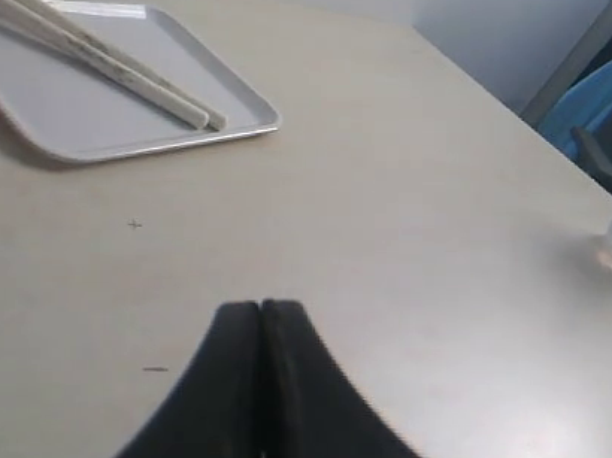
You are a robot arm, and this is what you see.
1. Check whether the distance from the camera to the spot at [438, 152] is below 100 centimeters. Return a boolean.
true
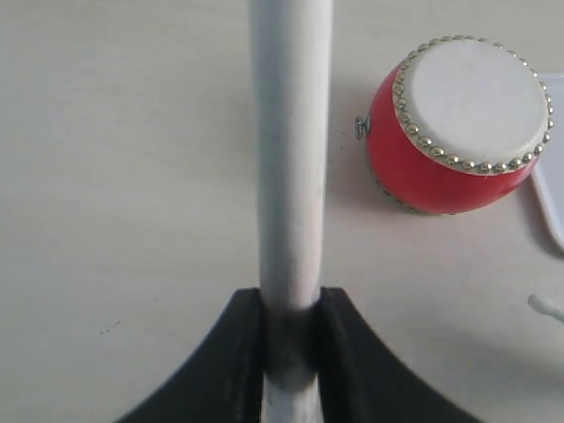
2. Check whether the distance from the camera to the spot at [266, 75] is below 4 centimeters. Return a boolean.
false
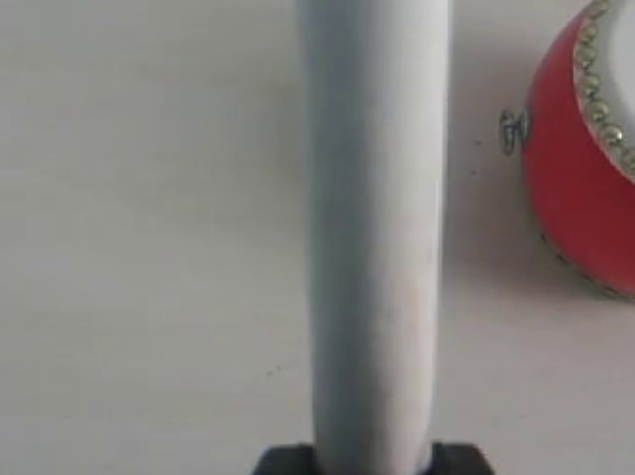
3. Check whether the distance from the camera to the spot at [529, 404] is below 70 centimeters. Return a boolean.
true
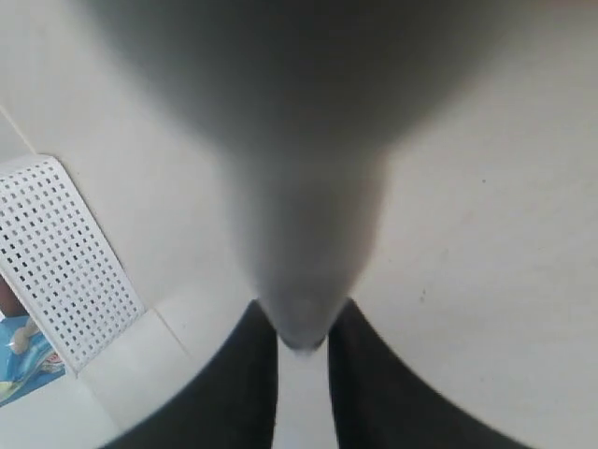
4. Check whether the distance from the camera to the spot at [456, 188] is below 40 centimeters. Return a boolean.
true
